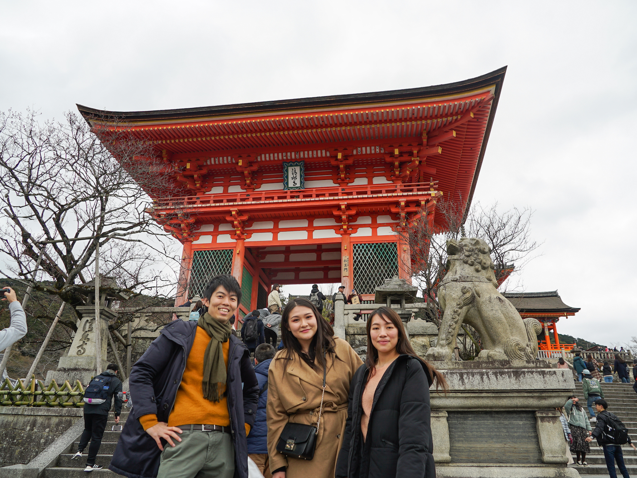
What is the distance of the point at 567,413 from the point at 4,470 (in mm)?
8828

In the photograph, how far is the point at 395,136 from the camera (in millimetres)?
13839

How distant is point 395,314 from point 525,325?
2.22 m

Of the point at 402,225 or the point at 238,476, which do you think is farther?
the point at 402,225

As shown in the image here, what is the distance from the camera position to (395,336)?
227 centimetres

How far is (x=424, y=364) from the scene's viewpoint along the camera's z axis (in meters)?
2.13

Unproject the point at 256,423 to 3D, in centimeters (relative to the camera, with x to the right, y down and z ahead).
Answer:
(-42, 126, 282)

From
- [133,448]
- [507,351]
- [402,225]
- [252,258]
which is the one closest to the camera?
[133,448]

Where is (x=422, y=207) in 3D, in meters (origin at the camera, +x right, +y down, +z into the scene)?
(3.29, -1.00, 12.86)

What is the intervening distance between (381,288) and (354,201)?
18.5 feet

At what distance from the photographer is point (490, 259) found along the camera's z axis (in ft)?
14.2

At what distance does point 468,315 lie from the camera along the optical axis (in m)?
3.99

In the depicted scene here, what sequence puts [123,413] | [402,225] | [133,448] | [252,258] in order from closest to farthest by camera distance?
[133,448] → [123,413] → [402,225] → [252,258]

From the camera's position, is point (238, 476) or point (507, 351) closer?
point (238, 476)

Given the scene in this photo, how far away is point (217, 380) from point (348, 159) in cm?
1281

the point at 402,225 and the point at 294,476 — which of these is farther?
the point at 402,225

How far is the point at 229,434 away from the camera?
7.05ft

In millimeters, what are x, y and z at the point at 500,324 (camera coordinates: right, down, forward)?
(1697, 792, 3767)

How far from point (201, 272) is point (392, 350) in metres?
12.3

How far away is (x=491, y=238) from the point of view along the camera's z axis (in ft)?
36.4

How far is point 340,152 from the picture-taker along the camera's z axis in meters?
14.2

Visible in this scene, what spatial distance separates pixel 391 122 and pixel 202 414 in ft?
40.8

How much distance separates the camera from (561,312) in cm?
2214
